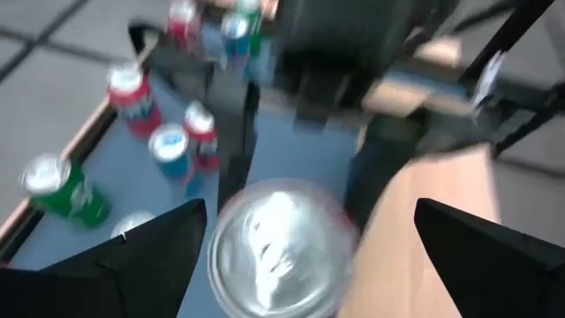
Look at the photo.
From the camera's perspective, is 'to the right of the blue can located at <236, 26>' a wrong description of where the green can located at <64, 194> is? Answer in JSON. -> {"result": "yes"}
If the rule is 'grab the red Coca-Cola can located at <189, 39> unless it is farther from the camera than the green can located at <64, 194>', should the red Coca-Cola can located at <189, 39> be grabbed? Answer in JSON. -> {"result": "no"}
If this photo were flipped vertically, which side would the red Coca-Cola can located at <189, 39> be on, left or right? Answer in JSON. -> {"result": "left"}
After a quarter turn clockwise of the image, which of the red Coca-Cola can located at <189, 39> or the green can located at <64, 194> lies closer to the right edge? Answer in JSON. -> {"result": "the red Coca-Cola can"}
To set a sponge in the same half of the image as the green can located at <64, 194>, should the robot put it in the right or left half? Answer in JSON. -> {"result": "left"}
